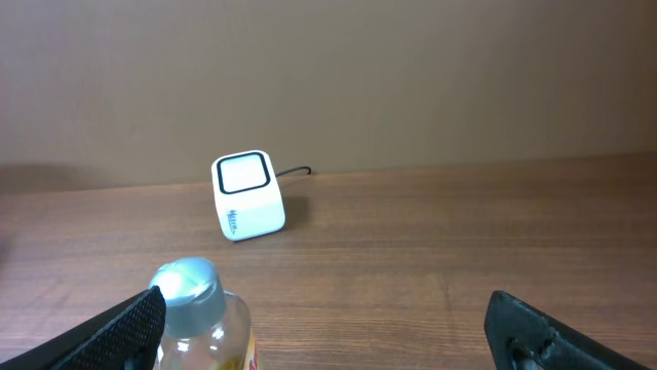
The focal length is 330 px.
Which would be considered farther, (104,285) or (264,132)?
(264,132)

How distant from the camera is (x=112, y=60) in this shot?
0.59 metres

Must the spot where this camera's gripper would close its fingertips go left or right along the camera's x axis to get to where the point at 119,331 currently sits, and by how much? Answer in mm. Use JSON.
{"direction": "left", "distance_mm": 46}

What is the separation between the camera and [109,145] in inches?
26.34

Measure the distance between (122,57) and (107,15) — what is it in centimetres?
6.6

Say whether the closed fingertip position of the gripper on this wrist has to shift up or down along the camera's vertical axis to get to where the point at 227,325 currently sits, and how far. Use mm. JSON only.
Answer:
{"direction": "down", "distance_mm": 34}

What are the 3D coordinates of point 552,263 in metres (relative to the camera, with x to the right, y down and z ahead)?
(0.247, 0.086, 0.357)

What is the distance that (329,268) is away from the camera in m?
0.39

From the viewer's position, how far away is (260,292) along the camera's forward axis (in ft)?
1.22

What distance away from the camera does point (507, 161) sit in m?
0.60

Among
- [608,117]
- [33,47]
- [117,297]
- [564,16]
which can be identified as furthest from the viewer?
[33,47]

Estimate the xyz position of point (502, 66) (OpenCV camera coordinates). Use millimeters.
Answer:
(283, -188, 527)

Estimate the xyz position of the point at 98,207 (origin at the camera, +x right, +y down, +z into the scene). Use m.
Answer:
(-0.432, 0.043, 0.628)

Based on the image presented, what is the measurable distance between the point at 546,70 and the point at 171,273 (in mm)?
603

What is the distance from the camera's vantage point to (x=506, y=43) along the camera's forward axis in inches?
20.14

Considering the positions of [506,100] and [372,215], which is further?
[506,100]

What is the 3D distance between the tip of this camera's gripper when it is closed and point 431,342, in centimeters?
23.9

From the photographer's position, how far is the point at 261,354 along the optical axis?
298 millimetres

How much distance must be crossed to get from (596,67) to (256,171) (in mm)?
550

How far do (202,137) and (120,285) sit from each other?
0.32 meters

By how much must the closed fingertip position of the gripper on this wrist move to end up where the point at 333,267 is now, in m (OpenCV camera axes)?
(0.010, 0.064, 0.300)

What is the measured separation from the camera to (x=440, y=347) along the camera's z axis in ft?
0.93

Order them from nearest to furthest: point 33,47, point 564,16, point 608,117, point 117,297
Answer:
point 117,297, point 564,16, point 608,117, point 33,47

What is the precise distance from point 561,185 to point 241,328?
1.721ft

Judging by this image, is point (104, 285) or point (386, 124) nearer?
point (104, 285)

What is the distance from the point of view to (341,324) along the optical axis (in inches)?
12.54

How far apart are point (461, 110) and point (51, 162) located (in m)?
0.83
